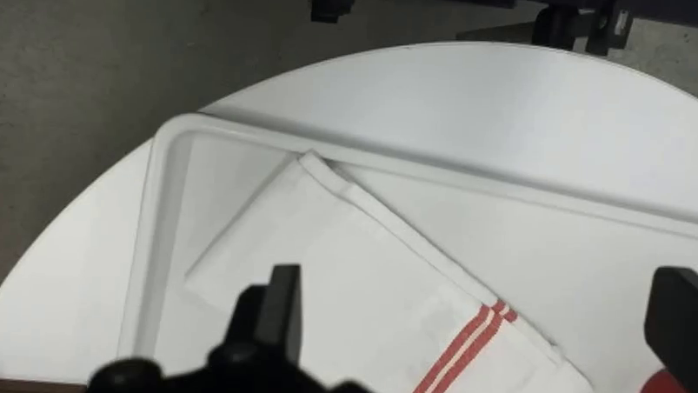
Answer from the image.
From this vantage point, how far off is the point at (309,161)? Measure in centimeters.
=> Depth: 49.8 centimeters.
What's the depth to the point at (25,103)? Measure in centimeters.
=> It's 120.4 centimeters away.
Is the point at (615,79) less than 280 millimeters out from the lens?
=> no
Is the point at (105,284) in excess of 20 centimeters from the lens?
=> yes
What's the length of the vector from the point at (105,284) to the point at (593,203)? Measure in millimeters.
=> Roughly 403 millimeters.
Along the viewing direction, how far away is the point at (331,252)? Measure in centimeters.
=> It's roughly 52.0 centimeters from the lens.
